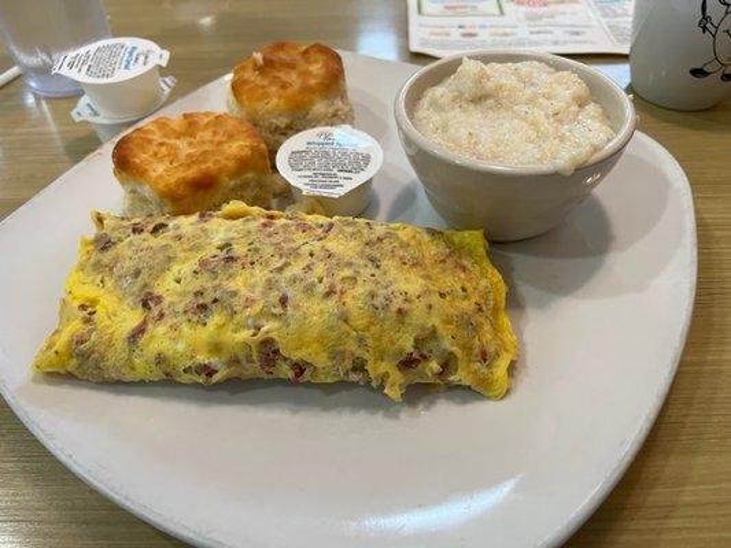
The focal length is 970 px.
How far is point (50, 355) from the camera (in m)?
0.385
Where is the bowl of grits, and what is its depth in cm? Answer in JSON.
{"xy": [510, 139], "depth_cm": 41.0}
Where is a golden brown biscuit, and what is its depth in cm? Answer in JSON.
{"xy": [192, 165], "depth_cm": 45.1}
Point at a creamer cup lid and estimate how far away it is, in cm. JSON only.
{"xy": [110, 60], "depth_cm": 53.2}
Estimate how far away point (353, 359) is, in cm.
37.8
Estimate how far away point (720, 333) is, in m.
0.415
